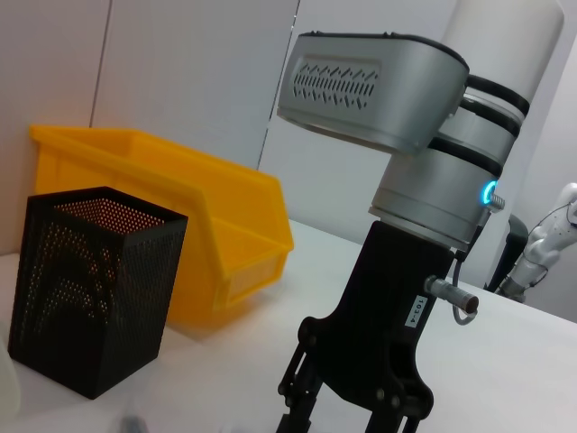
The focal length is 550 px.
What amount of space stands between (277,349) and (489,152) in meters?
0.28

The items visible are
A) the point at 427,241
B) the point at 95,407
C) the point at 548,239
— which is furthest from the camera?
the point at 548,239

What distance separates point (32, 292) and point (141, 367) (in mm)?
92

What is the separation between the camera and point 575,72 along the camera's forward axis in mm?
2226

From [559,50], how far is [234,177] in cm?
52.3

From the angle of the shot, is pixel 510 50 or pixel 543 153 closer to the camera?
pixel 510 50

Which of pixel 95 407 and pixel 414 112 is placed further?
pixel 95 407

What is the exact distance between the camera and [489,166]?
0.830 feet

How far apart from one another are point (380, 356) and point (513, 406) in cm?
28.5

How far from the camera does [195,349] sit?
1.417ft

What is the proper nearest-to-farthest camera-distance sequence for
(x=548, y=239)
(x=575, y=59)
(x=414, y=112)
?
(x=414, y=112), (x=548, y=239), (x=575, y=59)

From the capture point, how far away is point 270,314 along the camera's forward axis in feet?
1.74

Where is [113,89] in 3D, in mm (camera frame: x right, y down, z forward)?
(-173, -132, 566)

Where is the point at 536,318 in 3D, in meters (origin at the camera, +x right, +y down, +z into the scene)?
(0.333, 0.131, 0.727)

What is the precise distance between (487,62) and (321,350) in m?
0.16

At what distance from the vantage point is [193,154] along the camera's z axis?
0.58 meters

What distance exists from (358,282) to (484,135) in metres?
0.09

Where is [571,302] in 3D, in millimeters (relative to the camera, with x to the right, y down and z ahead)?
(1228, 357, 2363)

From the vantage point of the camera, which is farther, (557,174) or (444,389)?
(557,174)

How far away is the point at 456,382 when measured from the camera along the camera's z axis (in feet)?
1.62

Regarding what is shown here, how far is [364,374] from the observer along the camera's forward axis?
263 millimetres

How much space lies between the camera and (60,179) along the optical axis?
492 millimetres

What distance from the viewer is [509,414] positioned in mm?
464
